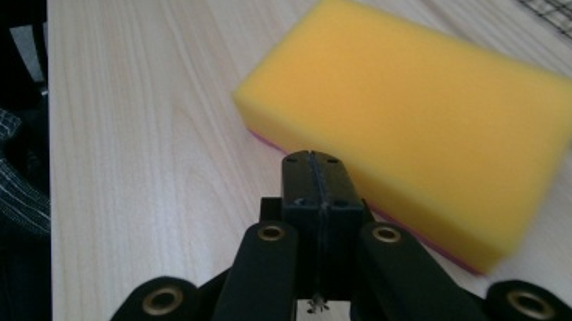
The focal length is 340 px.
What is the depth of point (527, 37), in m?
0.159
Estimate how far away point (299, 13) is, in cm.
19.4
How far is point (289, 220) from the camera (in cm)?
7.4
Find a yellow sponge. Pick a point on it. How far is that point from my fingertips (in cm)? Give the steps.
Where the fingertips would meet: pixel (302, 173), depth: about 11.2 cm
Yellow sponge: pixel (445, 121), depth: about 11.4 cm
Ahead = object depth - fingertip depth = 11.4 - 11.2 = 0.2 cm
Right of the fingertips: about 4.9 cm
Down from the fingertips: about -1.7 cm
Distance = sqrt(ahead^2 + right^2 + down^2) = sqrt(0.2^2 + 4.9^2 + (-1.7)^2) = 5.2 cm
